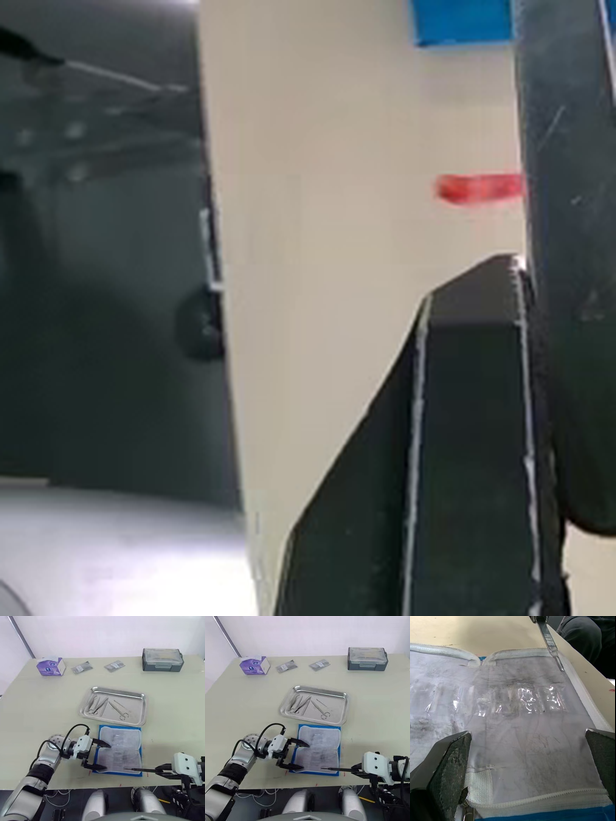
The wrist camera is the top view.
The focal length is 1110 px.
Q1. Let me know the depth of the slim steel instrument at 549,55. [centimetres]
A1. 10.5cm

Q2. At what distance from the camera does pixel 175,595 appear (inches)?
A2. 11.8in

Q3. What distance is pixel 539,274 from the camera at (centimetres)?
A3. 9.0cm

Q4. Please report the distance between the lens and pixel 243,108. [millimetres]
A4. 144mm

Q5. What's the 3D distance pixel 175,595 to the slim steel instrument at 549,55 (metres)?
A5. 0.226m

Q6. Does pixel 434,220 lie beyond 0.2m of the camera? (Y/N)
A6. N

